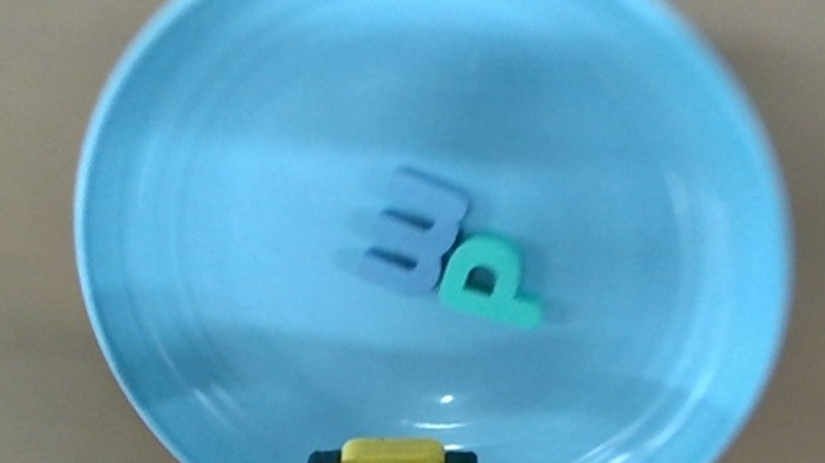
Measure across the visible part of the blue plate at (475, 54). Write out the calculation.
True size ≈ 18.9 cm
Edges: (79, 178), (789, 270)
Apparent size = √((789 − 79)² + (270 − 178)²) = 716 px
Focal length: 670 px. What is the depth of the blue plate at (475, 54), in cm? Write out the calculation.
Depth = focal length × true size ÷ apparent size = 670 × 18.9 ÷ 716 = 17.7 cm
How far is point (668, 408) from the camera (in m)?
0.201
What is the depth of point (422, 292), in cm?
20.2
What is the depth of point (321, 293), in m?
0.210
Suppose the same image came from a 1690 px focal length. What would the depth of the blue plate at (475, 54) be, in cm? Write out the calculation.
Depth = focal length × true size ÷ apparent size = 1690 × 18.9 ÷ 716 = 44.6 cm
